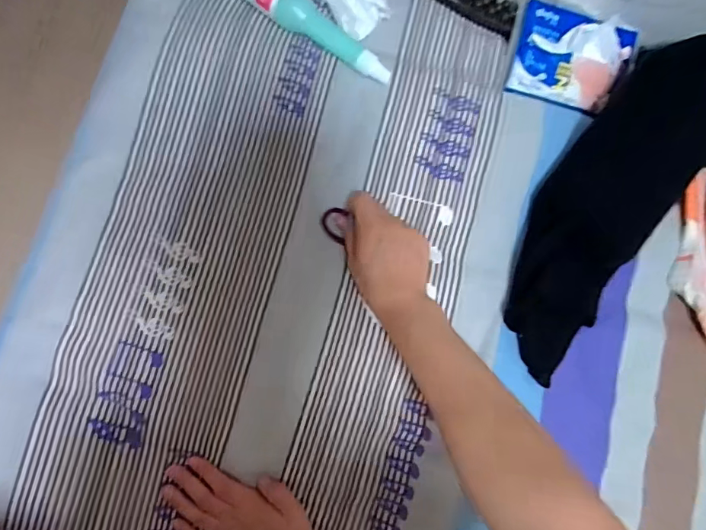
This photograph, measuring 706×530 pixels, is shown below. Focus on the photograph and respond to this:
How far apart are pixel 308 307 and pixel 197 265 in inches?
4.54

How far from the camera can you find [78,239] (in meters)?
0.417

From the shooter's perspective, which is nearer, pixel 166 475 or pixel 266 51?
pixel 166 475

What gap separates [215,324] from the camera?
42.3 centimetres

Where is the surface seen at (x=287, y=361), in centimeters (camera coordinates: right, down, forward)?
(-6.4, 9.4, 42.8)

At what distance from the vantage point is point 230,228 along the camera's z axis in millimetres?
438

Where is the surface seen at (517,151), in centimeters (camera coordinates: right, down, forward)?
(17.0, -11.8, 48.9)

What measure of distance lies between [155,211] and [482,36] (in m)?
0.404

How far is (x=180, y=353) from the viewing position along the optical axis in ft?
1.360

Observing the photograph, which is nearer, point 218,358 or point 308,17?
point 218,358

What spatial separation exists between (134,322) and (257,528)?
232 millimetres

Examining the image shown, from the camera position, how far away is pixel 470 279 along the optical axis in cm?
46.0

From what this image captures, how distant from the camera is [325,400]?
0.432 metres

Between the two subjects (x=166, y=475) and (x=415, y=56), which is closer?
(x=166, y=475)

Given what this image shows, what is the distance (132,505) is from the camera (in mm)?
410

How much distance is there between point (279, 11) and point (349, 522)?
0.520 m

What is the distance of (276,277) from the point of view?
1.435ft

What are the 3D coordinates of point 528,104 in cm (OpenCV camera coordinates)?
(18.8, -17.2, 50.8)

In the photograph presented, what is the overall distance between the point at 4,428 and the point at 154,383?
0.445 feet

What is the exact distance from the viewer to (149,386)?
407mm

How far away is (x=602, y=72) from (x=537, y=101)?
78mm
